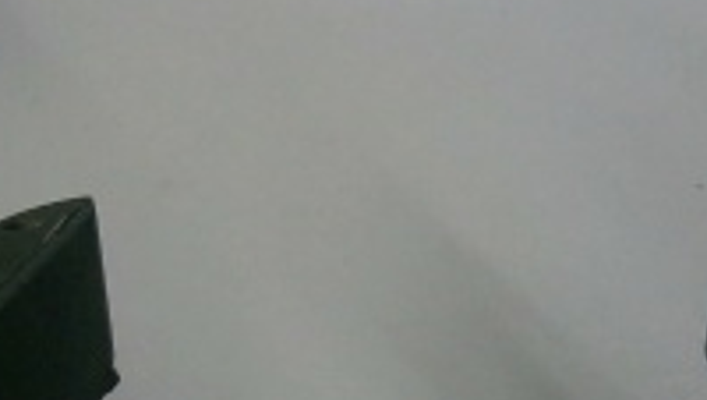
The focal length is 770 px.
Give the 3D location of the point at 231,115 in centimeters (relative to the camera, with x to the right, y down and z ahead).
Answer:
(-3.3, -2.3, 21.1)

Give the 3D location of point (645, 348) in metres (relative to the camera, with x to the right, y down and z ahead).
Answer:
(0.057, 0.029, 0.147)

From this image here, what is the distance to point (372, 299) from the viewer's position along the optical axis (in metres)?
0.169

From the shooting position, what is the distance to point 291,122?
0.203 meters

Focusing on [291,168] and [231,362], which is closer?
[231,362]

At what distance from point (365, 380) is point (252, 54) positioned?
105 millimetres

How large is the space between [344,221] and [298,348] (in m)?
0.033

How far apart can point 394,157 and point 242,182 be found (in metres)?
0.040

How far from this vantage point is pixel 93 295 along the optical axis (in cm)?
9.7

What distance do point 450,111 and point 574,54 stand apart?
0.110 feet

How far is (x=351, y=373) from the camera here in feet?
0.527

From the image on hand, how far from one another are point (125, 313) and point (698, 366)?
127mm

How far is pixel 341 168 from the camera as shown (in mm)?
191

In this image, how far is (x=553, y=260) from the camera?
163 mm

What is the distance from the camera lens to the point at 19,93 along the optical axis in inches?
9.40

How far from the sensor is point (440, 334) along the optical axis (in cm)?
16.0

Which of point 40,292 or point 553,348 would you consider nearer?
point 40,292

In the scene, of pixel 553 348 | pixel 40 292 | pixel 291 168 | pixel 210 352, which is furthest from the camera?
pixel 291 168

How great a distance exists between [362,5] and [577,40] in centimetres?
6.2

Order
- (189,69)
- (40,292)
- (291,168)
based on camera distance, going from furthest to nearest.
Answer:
(189,69), (291,168), (40,292)

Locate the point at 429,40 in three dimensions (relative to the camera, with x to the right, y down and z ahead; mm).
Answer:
(20, -42, 207)

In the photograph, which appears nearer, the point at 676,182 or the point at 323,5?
the point at 676,182

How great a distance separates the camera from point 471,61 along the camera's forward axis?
7.83 inches
